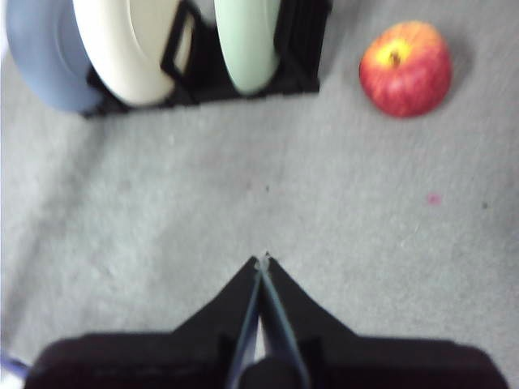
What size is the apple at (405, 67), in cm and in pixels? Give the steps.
Physical size ≈ 7.6 cm
Edge pixels: (380, 35), (436, 107)
Apparent size = √((436 − 380)² + (107 − 35)²) = 91 px
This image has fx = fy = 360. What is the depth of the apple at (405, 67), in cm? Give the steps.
Distance = focal length × physical size ÷ apparent size = 360 × 7.6 ÷ 91 = 30.1 cm
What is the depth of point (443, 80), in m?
0.288
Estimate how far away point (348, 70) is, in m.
0.386
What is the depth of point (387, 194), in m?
0.326
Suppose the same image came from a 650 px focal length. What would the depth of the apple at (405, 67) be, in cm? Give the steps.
Distance = focal length × physical size ÷ apparent size = 650 × 7.6 ÷ 91 = 54.3 cm
